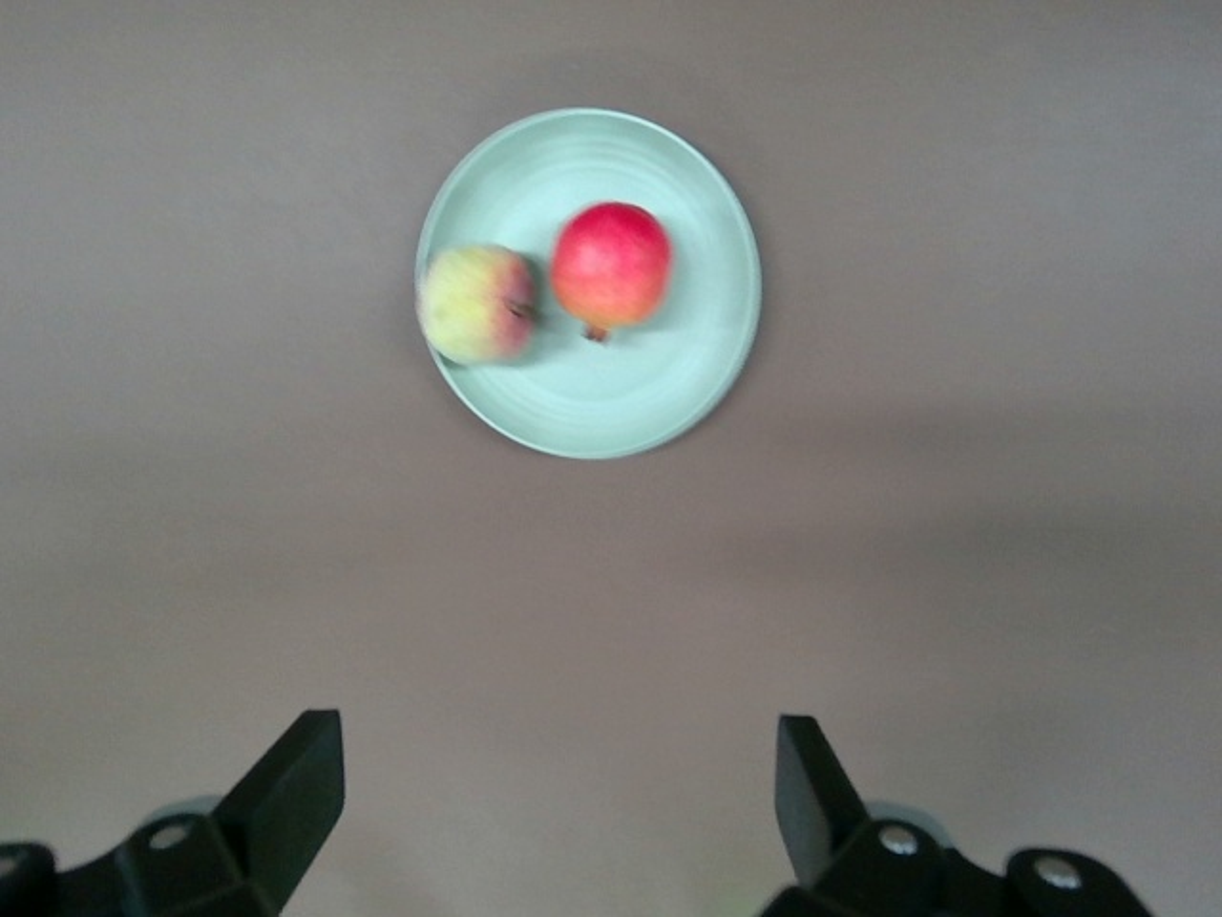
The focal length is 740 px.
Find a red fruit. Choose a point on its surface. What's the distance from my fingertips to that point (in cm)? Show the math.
Where the fingertips would meet: at (567, 730), depth ≈ 16.4 cm
Red fruit: at (611, 268), depth ≈ 44.4 cm
Ahead = object depth - fingertip depth = 44.4 - 16.4 = 28.0 cm
Right of the fingertips ≈ 0.8 cm
Down from the fingertips ≈ -17.6 cm
Straight-line distance = √(ahead² + right² + down²) = √(28.0² + 0.8² + (-17.6)²) = 33.1 cm
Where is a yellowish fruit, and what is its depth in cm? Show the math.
Position in the image: (476, 304)
Edges: (477, 245), (477, 363)
Apparent size = 363 - 245 = 118 px
Actual size ≈ 7.6 cm
Distance from the camera = focal length · actual size / apparent size = 740 · 7.6 / 118 = 47.7 cm
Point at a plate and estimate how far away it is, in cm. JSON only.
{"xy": [667, 383], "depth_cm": 52.2}
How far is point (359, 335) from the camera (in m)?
0.54
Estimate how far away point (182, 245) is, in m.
0.53
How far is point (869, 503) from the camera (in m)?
0.54
